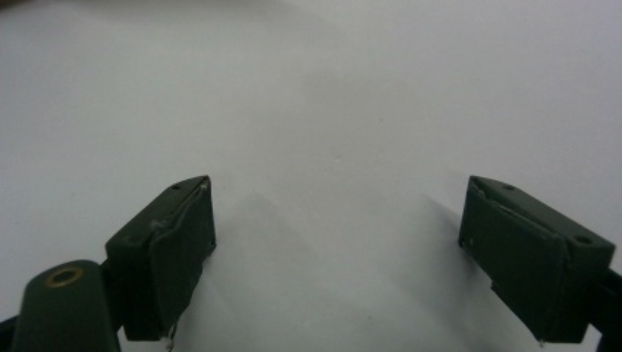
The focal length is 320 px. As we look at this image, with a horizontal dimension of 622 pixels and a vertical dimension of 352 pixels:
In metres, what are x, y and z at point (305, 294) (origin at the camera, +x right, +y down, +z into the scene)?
(-0.001, 0.036, 0.095)

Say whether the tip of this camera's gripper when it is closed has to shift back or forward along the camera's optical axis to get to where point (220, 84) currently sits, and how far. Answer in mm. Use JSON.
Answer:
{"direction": "forward", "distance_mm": 23}

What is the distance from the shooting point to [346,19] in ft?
0.512

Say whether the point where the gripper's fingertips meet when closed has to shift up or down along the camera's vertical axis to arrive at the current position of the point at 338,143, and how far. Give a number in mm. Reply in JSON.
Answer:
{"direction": "up", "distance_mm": 19}

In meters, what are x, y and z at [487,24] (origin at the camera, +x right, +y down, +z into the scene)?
(0.087, -0.074, 0.155)

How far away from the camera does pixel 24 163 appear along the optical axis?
0.117 m

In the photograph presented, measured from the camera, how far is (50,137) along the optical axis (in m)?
0.122

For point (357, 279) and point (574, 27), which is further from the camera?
point (574, 27)

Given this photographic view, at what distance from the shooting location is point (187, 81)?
136 mm

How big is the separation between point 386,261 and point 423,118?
0.061 metres

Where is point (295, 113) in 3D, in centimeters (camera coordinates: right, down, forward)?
(-0.6, -2.5, 12.8)

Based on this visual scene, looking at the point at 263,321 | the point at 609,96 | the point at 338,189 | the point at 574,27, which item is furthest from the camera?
the point at 574,27

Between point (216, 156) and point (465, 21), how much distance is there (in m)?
0.136

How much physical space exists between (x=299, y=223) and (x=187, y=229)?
0.138ft

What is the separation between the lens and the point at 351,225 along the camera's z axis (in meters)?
0.106

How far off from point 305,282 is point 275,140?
54 mm

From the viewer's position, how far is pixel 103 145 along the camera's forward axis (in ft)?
0.396

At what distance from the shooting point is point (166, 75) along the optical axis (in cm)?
13.8

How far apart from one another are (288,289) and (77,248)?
0.229ft

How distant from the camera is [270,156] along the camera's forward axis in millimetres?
119

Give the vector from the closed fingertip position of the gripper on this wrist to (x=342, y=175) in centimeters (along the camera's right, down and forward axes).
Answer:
(0.3, -0.7, 0.2)

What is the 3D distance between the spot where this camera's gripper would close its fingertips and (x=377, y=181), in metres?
0.016

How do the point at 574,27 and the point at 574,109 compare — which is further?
the point at 574,27

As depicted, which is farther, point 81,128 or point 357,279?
point 81,128

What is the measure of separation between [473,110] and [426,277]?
73mm

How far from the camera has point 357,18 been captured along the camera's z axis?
0.513ft

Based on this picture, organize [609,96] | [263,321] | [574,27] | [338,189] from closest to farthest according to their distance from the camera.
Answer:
[263,321]
[338,189]
[609,96]
[574,27]
